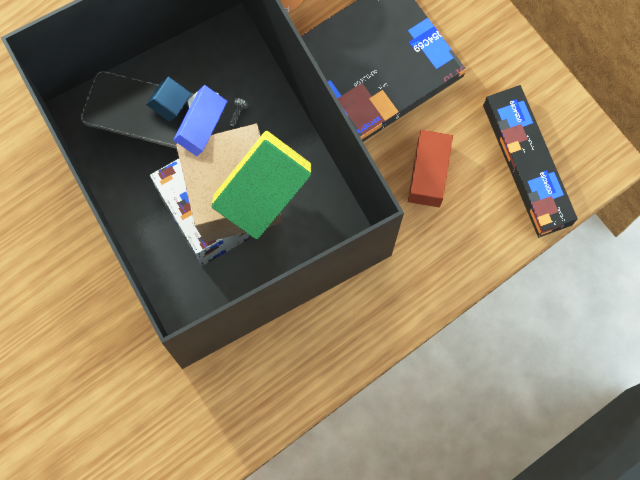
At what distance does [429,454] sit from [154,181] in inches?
40.86

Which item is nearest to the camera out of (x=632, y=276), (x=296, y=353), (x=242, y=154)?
(x=242, y=154)

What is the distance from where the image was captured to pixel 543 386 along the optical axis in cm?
239.6

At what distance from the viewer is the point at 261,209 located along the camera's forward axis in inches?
55.27

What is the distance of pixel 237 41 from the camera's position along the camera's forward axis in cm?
166.0

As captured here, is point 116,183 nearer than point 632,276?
Yes

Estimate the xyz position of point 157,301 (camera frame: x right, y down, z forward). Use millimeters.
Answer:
(-204, 77, 1580)

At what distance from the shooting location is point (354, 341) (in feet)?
5.162

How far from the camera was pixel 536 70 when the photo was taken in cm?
165.7

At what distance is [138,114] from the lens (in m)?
1.555

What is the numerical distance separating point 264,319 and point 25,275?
31.2 cm

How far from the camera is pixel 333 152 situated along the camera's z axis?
5.220ft

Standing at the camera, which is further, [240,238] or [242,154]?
[240,238]

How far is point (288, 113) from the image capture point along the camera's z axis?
64.49 inches

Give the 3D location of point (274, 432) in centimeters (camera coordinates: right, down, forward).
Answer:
(-5.6, 23.7, 154.7)

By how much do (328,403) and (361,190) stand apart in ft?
0.874

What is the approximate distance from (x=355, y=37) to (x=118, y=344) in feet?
1.634
